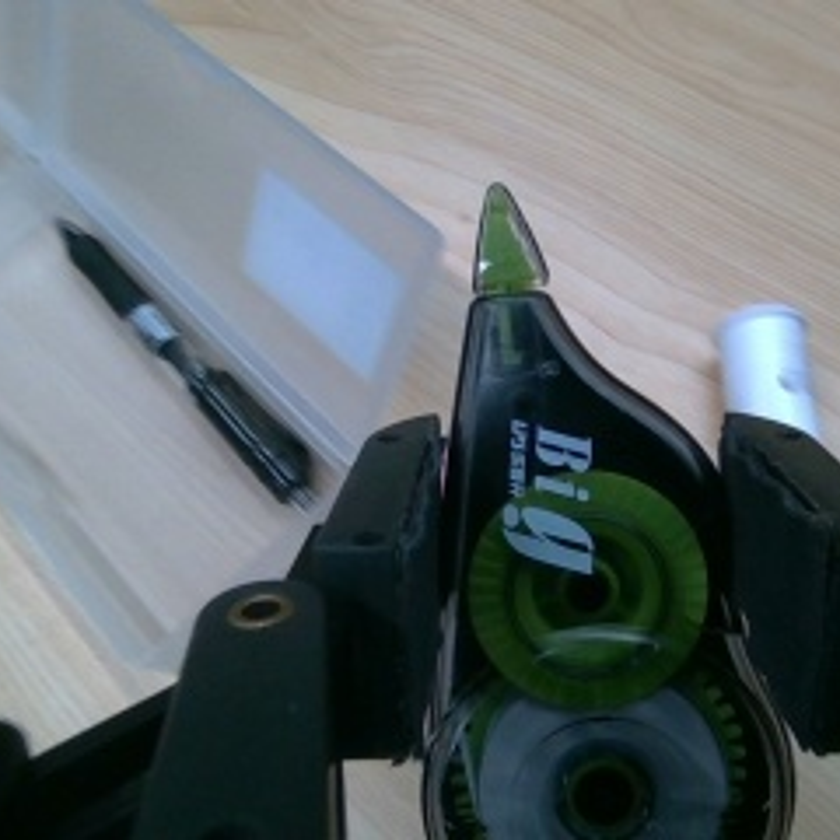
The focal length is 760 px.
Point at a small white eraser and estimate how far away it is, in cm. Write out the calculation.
Pixel: (761, 334)
Opposite edges: (726, 376), (810, 368)
Apparent size = √((810 - 726)² + (376 - 368)²) = 84 px
Actual size ≈ 2.2 cm
Distance from the camera = focal length × actual size / apparent size = 760 × 2.2 / 84 = 19.9 cm
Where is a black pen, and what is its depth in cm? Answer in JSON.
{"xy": [267, 446], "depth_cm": 22.1}
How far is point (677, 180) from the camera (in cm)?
26.2
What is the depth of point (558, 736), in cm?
8.3
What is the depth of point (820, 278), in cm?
24.2
